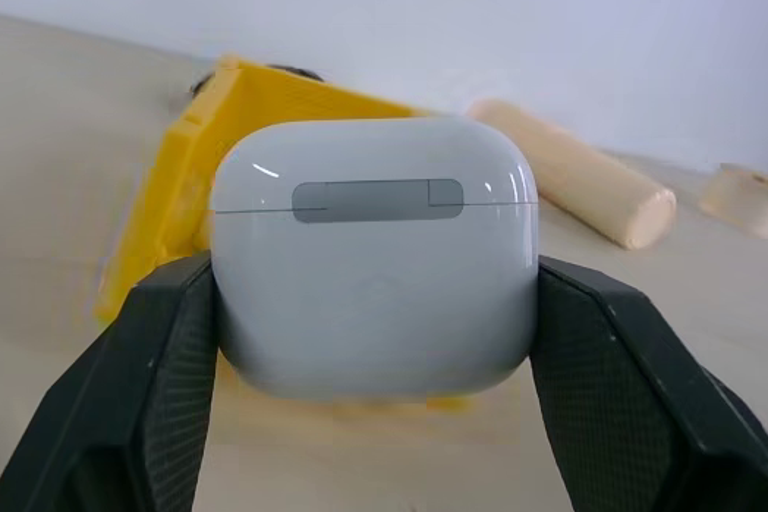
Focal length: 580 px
(1) The white case: how wide? Tell me briefly.
Solution: 50 mm
